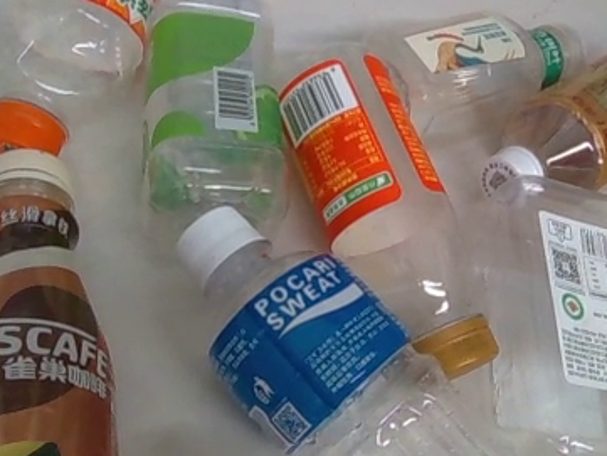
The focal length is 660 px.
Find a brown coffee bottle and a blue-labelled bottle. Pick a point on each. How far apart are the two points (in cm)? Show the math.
Brown coffee bottle: at (12, 364), depth ≈ 18.5 cm
Blue-labelled bottle: at (306, 339), depth ≈ 22.0 cm
Offset in the image plane ≈ 7.9 cm
Depth offset = 22.0 - 18.5 = 3.5 cm
Straight-line distance = √(offset in the image plane² + depth offset²) = √(7.9² + 3.5²) = 8.6 cm
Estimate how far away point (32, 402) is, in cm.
18.1
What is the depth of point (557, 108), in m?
0.352
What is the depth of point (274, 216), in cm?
26.5
